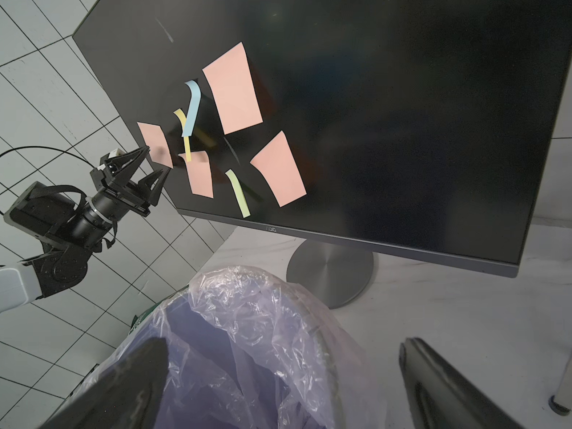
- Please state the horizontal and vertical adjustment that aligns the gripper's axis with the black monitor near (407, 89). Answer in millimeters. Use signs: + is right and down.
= 95, -82
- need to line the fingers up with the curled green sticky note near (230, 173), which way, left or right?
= left
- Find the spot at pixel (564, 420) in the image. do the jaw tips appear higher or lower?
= higher
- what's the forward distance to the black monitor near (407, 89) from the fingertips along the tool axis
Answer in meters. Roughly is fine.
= 0.15
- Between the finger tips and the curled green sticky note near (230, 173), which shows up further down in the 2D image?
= the finger tips
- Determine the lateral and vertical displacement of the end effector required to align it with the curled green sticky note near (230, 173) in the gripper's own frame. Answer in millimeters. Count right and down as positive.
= -93, 39
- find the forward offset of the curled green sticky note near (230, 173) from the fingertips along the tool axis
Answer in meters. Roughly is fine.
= 0.32
